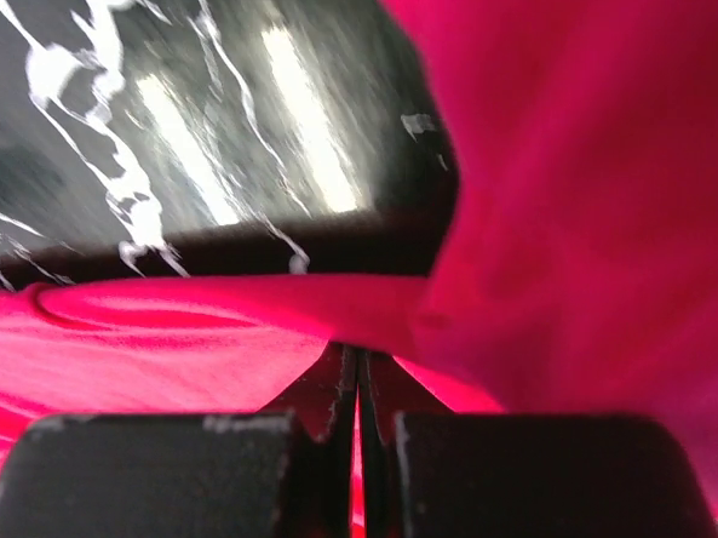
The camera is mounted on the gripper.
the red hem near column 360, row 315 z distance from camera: 127 millimeters
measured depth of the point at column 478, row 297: 119 millimeters
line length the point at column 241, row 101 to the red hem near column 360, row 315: 60 millimeters
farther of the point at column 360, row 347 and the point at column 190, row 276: the point at column 190, row 276
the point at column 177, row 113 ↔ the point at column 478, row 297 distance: 87 millimeters
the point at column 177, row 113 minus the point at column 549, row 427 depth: 80 millimeters
